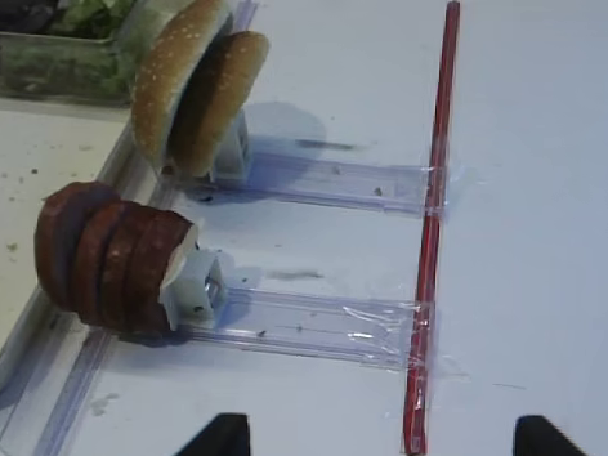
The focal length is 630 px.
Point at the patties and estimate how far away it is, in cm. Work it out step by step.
Position in the image: (103, 258)
Endpoints: (90, 324), (124, 200)
Size in the image = √((124 − 90)² + (324 − 200)²) = 129 px
Physical size ≈ 6.2 cm
Depth = focal length × physical size / size in the image = 630 × 6.2 / 129 = 30.3 cm
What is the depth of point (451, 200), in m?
0.402
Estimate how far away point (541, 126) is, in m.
0.446
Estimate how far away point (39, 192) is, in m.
0.387
